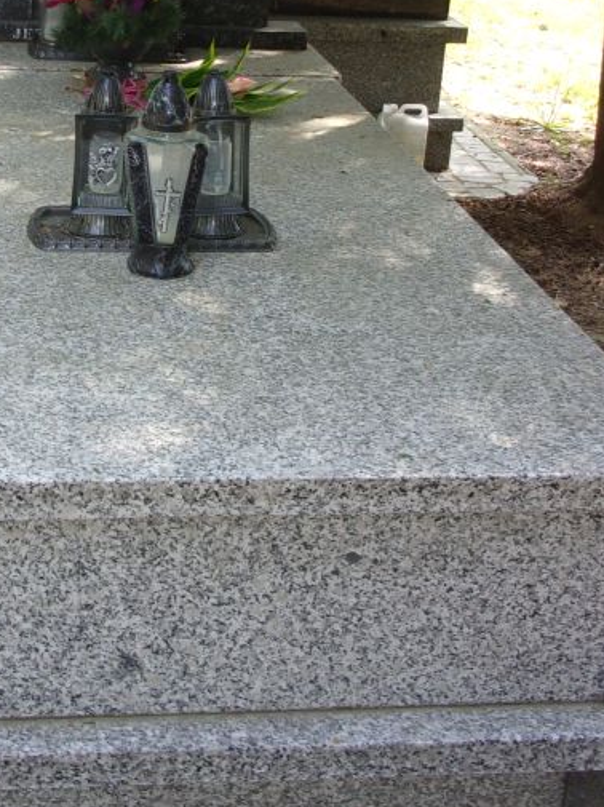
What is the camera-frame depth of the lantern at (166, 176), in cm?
221.1
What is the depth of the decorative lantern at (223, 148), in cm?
235.7
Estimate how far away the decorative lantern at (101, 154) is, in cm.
232.3
